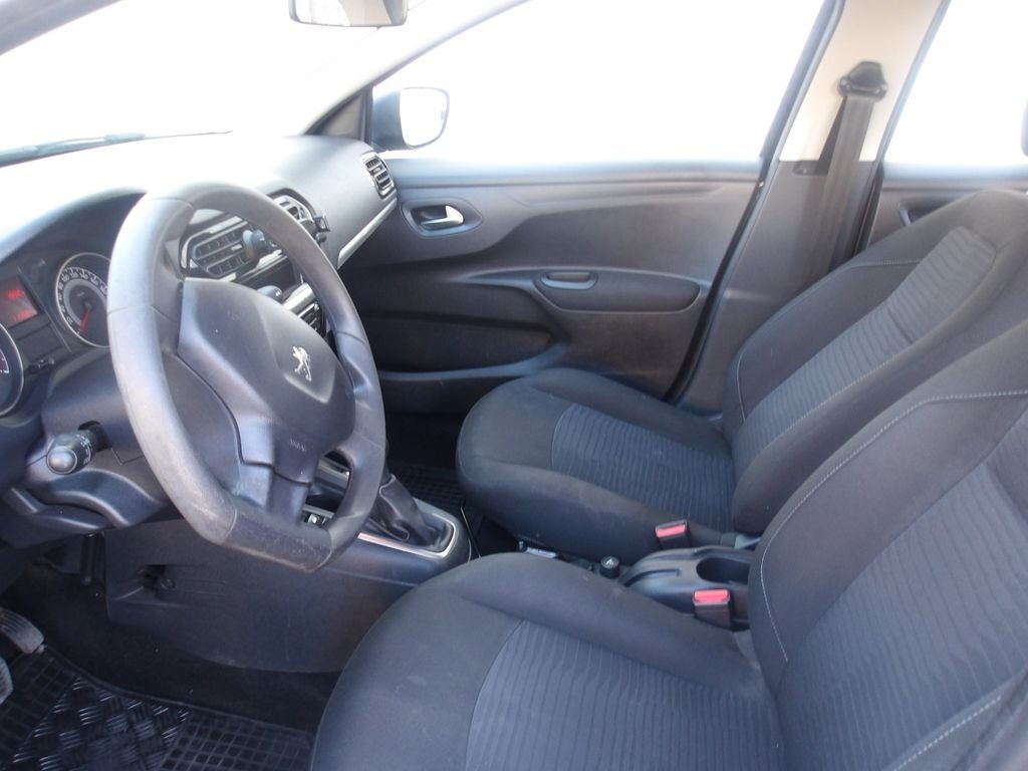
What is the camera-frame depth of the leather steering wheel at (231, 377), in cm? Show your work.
Edges: (187, 182), (309, 572)
True size parallel to the image plane ≈ 39.2 cm
Size in the image = √((309 − 187)² + (572 − 182)²) = 409 px
Focal length ≈ 800 px
Depth = focal length × true size / size in the image = 800 × 39.2 / 409 = 76.7 cm
